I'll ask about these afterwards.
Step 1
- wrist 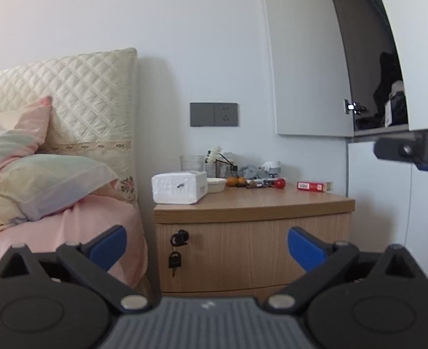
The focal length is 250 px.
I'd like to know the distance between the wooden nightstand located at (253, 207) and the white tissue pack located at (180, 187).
Approximately 14.2 centimetres.
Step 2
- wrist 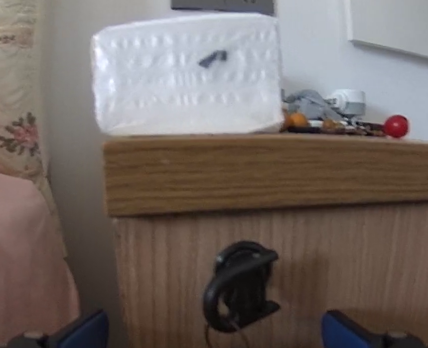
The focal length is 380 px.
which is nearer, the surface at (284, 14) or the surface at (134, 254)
The surface at (134, 254).
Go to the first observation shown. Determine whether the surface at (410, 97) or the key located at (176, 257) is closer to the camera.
The key located at (176, 257).
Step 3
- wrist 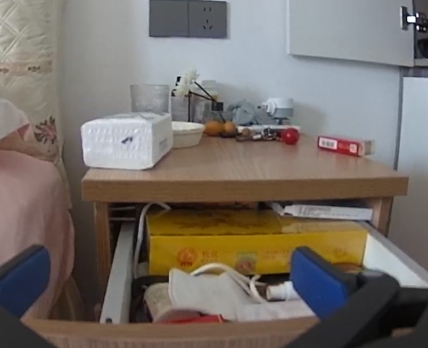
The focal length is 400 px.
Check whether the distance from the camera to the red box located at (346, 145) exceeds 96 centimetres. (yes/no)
No.
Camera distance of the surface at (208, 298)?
Approximately 37.5 centimetres.
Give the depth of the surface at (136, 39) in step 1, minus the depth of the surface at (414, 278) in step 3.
47.2 centimetres.
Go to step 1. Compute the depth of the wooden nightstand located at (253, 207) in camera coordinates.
Approximately 44.3 centimetres.
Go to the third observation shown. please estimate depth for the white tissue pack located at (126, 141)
Approximately 45.1 centimetres.
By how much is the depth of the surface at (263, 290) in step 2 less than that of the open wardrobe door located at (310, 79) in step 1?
76.2 centimetres.
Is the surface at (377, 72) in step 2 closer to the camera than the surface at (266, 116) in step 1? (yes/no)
Yes.
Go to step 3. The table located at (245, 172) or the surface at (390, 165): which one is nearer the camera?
The table located at (245, 172).
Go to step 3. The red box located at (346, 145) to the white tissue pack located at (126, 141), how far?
Approximately 34.5 centimetres.
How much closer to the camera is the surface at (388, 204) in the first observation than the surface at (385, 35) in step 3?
17.5 centimetres.
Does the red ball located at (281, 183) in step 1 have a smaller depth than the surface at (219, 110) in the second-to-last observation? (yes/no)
No.
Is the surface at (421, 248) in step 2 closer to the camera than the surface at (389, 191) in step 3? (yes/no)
Yes.
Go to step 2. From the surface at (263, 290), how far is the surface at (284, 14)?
Approximately 57.7 centimetres.
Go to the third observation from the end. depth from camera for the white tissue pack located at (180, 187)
Approximately 47.3 centimetres.
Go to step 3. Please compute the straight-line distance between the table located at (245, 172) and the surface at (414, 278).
Approximately 23.1 centimetres.
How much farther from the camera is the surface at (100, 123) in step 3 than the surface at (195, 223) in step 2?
31.9 centimetres.
